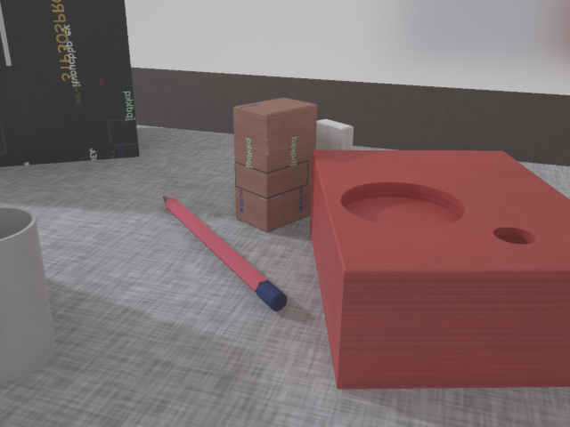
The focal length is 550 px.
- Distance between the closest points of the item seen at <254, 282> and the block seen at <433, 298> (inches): 0.6
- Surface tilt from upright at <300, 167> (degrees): 0
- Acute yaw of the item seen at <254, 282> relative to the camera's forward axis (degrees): 32
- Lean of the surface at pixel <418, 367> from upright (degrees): 0
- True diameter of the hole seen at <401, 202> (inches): 1.9
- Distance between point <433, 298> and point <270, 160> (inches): 5.3
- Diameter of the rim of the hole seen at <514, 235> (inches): 0.6
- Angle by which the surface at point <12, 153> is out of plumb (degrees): 0
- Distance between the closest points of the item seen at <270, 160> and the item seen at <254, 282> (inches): 0.9
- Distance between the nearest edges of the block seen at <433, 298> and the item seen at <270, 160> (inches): 0.5
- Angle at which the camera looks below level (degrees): 23
